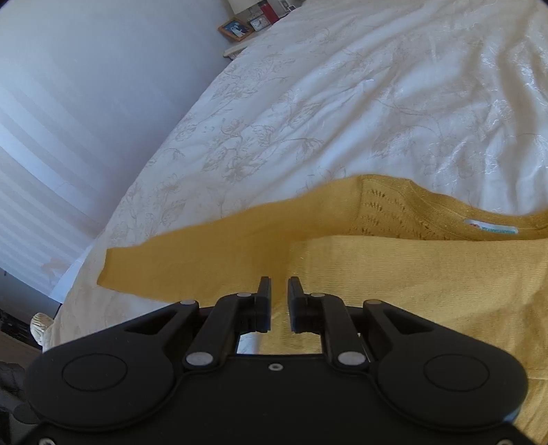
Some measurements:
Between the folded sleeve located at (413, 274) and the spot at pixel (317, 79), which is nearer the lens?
I'd say the folded sleeve located at (413, 274).
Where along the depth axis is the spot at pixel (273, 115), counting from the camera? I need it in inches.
17.2 in from the camera.
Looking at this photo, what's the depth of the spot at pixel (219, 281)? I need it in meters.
Roughly 0.307 m.
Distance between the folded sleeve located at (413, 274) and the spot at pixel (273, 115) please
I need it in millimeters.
It's about 359 mm.
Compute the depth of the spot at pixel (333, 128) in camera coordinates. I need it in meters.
That's 0.342 m.
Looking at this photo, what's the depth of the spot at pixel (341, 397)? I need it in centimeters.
Estimated at 4.3 cm.
